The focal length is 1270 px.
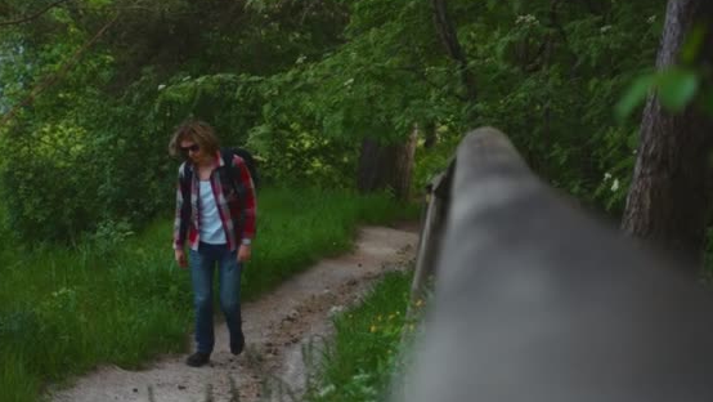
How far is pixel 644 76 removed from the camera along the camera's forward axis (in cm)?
102

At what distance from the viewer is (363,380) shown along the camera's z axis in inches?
215

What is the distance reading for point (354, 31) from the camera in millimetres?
12010

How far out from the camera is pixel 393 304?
9029 mm

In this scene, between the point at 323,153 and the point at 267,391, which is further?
the point at 323,153

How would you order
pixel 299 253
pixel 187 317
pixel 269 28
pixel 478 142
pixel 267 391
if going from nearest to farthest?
pixel 478 142 → pixel 267 391 → pixel 187 317 → pixel 299 253 → pixel 269 28

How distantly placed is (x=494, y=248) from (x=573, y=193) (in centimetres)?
631

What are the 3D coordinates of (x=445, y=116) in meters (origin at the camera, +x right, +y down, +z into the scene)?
(0.63, -0.60, 8.93)

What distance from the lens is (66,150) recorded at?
62.3 feet

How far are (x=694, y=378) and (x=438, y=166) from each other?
25.3 feet

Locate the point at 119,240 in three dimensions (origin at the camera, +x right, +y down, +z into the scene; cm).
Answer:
(-243, 40, 1295)

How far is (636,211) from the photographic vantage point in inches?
236

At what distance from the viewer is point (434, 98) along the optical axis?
366 inches

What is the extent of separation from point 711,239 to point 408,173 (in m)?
14.8

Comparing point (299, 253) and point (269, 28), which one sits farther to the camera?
point (269, 28)

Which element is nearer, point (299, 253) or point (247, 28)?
point (299, 253)

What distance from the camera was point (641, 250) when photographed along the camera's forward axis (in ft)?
4.11

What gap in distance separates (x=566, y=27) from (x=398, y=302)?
2.30m

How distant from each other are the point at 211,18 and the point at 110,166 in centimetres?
261

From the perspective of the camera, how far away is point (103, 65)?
20.7 m

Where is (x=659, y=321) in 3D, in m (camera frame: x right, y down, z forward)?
(0.21, 0.08, 0.88)

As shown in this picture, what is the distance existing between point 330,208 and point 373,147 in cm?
434

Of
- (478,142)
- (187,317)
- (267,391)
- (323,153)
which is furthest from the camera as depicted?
(323,153)
